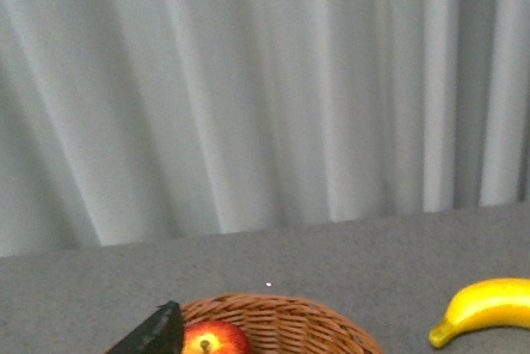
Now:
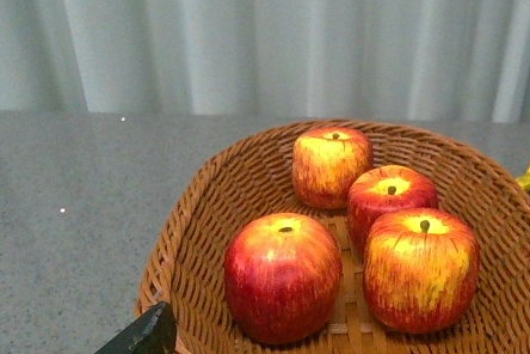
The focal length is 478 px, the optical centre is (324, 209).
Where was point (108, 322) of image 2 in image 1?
out of view
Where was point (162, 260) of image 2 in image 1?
out of view
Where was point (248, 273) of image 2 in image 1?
out of view
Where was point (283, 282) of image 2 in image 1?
out of view
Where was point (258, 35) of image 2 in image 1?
[154, 156]
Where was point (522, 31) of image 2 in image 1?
[438, 119]
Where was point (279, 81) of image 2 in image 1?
[188, 198]
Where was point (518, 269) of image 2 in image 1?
out of view
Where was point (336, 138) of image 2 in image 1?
[204, 350]
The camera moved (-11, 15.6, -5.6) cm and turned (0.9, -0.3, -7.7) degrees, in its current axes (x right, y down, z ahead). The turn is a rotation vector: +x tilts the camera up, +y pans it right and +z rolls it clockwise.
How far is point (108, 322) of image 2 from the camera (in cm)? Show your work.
Match in image 1: out of view, so can't triangulate
Depth by eye ≈ 31.4 cm
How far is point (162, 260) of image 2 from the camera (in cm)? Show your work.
Match in image 1: out of view, so can't triangulate
Depth by eye ≈ 26.8 cm
